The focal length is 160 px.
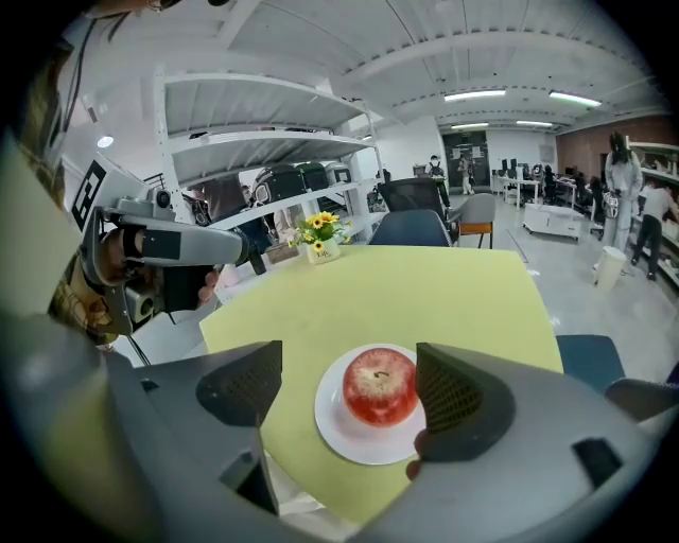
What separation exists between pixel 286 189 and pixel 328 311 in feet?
3.06

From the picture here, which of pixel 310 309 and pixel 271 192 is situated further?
pixel 271 192

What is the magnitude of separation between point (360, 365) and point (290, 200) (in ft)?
3.18

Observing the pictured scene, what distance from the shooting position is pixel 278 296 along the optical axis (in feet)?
1.46

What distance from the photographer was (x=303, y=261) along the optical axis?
2.125 ft

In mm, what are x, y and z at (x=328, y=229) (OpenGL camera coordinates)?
(-54, 126, -533)

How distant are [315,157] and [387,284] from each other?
6.060 feet

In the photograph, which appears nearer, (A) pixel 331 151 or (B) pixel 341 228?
(B) pixel 341 228

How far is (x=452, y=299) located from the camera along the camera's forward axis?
0.908ft

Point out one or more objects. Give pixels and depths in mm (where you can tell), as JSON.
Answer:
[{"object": "round red apple", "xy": [379, 385], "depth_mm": 119}, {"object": "small white plate", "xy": [345, 440]}]

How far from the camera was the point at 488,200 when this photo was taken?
104.6 cm

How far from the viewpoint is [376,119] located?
11.500 ft

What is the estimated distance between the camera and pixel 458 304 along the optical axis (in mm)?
261

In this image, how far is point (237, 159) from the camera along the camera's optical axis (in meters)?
0.90

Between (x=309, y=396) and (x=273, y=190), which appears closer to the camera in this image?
(x=309, y=396)

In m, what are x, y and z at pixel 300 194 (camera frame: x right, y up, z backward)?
(-0.307, 0.508, -1.051)

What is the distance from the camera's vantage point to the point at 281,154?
1.18 m

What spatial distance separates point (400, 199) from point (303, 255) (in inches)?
32.68
